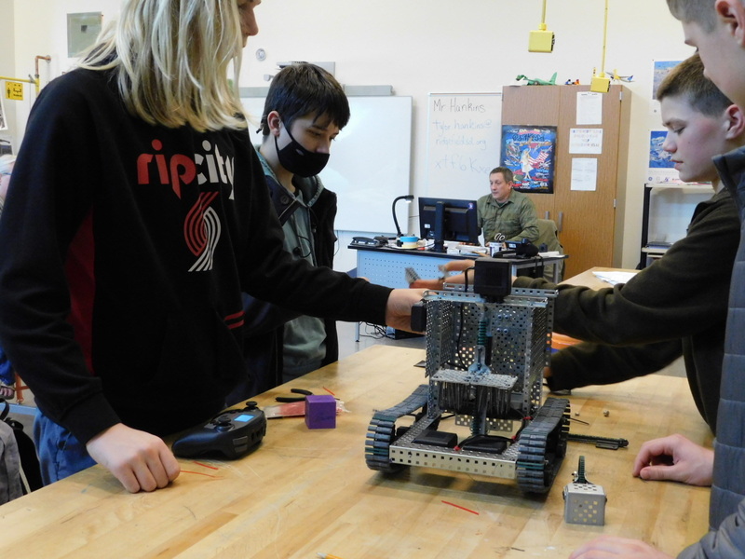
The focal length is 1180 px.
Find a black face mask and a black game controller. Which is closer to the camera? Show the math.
Black face mask: at (300, 158), depth: about 307.9 cm
Black game controller: at (224, 434), depth: about 225.9 cm
Compare the depths: 225.9 < 307.9
Answer: black game controller
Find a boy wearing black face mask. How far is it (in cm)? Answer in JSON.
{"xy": [302, 220], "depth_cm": 310.3}
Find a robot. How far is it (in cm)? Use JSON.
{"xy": [479, 387], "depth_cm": 230.7}
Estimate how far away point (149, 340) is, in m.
2.27
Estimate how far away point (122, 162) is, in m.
2.22
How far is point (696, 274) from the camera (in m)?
2.45
